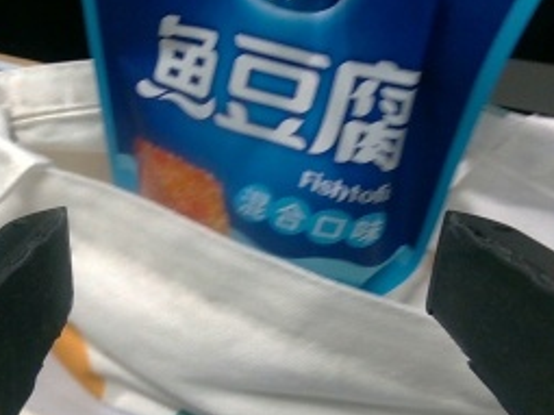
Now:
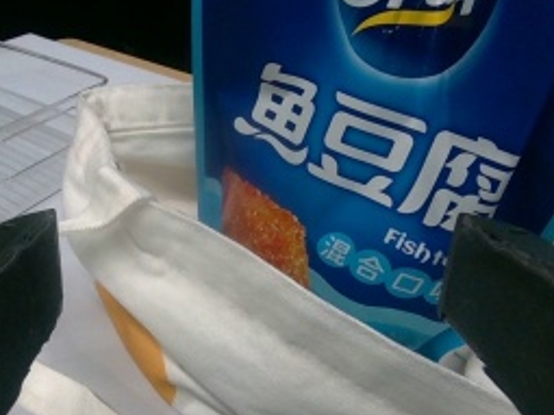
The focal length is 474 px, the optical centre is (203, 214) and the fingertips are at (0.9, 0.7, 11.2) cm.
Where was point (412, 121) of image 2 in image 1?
[315, 58]
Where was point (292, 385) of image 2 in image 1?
[218, 344]
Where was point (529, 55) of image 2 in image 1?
out of view
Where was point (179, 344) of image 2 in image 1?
[96, 322]
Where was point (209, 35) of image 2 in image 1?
out of view
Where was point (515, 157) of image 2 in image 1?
[417, 73]
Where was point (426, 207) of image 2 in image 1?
[337, 143]
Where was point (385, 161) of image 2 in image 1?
[292, 103]
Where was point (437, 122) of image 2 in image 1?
[339, 54]
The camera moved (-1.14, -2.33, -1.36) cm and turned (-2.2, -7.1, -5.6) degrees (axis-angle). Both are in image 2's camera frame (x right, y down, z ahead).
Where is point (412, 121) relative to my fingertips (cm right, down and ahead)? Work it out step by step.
Same point in image 1: (315, 58)
Lens distortion: small
Without the rotation = (315, 58) rotated by (2.2, 7.1, 5.6) degrees = (398, 46)
Parallax in y = 46 − 121 = -75 px
Pixels from centre = 46 − 214 = -168 px
Depth = (focal length × move down − pixels from centre × move ahead) ÷ parallax = (474 × (-2.33) − (-168) × (-1.36)) ÷ (-75) = (-1104.42 − 228.48) ÷ (-75) = -1332.9 ÷ (-75) = 17.8 cm
Right of the camera = (x − centre x) × depth ÷ focal length = (412 − 203) × 17.8 ÷ 474 = 7.8 cm
Down from the camera = (y − centre y) × depth ÷ focal length = (121 − 214) × 17.8 ÷ 474 = -3.5 cm
From the fingertips = (right, down, depth) − fingertips = (7.8, -3.5, 17.8) − (0.9, 0.7, 11.2) = (6.9, -4.2, 6.6) cm
If I closed now, would that point be between the fingertips? no
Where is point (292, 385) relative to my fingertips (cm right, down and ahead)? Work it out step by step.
Same point in image 1: (218, 344)
Lens distortion: small
Without the rotation = (218, 344) rotated by (2.2, 7.1, 5.6) degrees = (265, 330)
Parallax in y = 330 − 385 = -55 px
Pixels from centre = 330 − 214 = 116 px
Depth = (focal length × move down − pixels from centre × move ahead) ÷ parallax = (474 × (-2.33) − 116 × (-1.36)) ÷ (-55) = (-1104.42 − (-157.76)) ÷ (-55) = -946.66 ÷ (-55) = 17.2 cm
Right of the camera = (x − centre x) × depth ÷ focal length = (292 − 203) × 17.2 ÷ 474 = 3.2 cm
Down from the camera = (y − centre y) × depth ÷ focal length = (385 − 214) × 17.2 ÷ 474 = 6.2 cm
From the fingertips = (right, down, depth) − fingertips = (3.2, 6.2, 17.2) − (0.9, 0.7, 11.2) = (2.3, 5.5, 6.0) cm
If I closed now, would that point be between the fingertips? no
